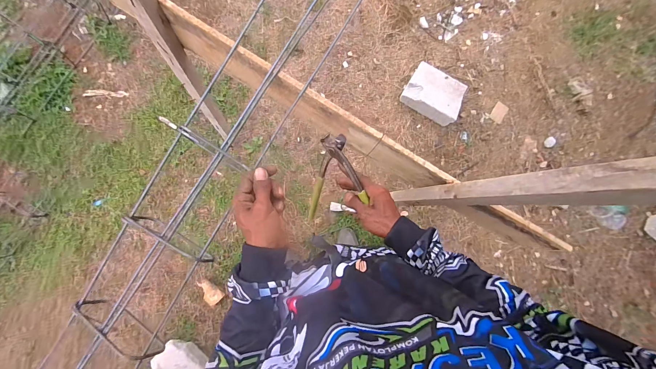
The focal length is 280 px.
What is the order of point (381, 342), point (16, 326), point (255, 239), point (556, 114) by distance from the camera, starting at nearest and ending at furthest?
point (381, 342) → point (255, 239) → point (16, 326) → point (556, 114)

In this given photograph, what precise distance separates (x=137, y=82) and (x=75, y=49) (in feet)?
0.936

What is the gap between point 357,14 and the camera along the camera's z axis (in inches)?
56.62

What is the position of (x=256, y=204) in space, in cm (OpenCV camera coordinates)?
(-9.4, 2.6, 37.3)

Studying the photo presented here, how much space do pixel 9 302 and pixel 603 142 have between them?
9.653 feet

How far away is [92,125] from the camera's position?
1.319m

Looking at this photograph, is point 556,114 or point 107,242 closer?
point 107,242

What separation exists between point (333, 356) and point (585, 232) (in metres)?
1.758

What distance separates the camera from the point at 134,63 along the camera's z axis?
1.361 metres

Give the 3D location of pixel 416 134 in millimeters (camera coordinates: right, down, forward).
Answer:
(445, -250, 1414)

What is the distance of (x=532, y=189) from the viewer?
0.363 meters

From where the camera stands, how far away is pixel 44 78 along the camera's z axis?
1.286 metres

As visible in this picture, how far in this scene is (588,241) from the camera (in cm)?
142.1

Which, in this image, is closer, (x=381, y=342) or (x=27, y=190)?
(x=381, y=342)

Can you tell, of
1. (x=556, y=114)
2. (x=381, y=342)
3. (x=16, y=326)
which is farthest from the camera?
(x=556, y=114)

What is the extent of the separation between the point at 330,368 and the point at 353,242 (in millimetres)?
1108

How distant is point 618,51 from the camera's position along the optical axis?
1502 mm

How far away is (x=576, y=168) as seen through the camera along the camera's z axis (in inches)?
12.41

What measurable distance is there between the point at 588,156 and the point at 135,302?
7.658 feet

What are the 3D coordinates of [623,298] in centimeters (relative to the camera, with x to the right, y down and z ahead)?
(142.1, 54.7, 135.5)

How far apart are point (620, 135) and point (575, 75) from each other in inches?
15.51

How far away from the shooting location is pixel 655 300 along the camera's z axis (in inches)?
53.48

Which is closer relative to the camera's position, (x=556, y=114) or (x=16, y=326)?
(x=16, y=326)
